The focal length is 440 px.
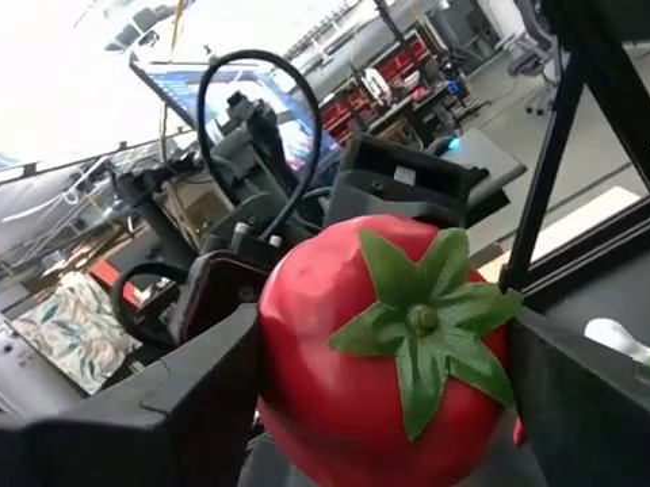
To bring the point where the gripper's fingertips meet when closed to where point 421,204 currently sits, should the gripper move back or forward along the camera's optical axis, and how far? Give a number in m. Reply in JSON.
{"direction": "forward", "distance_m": 0.075}

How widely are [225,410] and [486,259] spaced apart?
2.298ft

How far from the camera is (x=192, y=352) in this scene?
3.11 inches

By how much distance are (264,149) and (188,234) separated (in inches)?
30.26

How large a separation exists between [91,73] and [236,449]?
187.56 inches

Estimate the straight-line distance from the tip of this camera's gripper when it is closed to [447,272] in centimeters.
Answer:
2.2

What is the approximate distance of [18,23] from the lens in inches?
135.14

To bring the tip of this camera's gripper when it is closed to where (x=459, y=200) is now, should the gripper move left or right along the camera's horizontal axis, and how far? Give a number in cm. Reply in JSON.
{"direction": "right", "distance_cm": 5.0}

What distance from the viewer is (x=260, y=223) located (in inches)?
10.84

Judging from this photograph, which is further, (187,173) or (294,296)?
(187,173)

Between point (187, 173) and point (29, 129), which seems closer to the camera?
point (187, 173)

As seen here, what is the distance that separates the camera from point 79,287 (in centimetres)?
517.4

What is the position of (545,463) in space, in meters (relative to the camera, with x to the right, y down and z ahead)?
(0.043, 0.043, 0.083)

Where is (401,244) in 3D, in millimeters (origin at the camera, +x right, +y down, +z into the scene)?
(17, 0, 98)

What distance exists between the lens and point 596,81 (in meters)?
0.451

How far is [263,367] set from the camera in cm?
9.7

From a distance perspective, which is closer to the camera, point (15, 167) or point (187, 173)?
point (187, 173)

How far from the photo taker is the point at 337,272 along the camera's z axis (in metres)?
0.096

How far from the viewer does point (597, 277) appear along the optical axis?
50.4cm

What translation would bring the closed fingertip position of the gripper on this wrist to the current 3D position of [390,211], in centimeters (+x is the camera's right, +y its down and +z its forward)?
(1.2, -3.3, 6.8)

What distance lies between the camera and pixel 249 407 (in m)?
0.091

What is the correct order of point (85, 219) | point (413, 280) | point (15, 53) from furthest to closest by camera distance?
point (85, 219) → point (15, 53) → point (413, 280)

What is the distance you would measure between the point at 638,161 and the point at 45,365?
5983mm

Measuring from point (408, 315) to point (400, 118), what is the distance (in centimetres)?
416.0

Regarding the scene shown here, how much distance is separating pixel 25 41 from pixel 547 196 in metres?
4.288

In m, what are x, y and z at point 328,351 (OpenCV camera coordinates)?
(0.001, 0.023, 0.092)

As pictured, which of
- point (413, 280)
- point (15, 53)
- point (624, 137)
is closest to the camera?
point (413, 280)
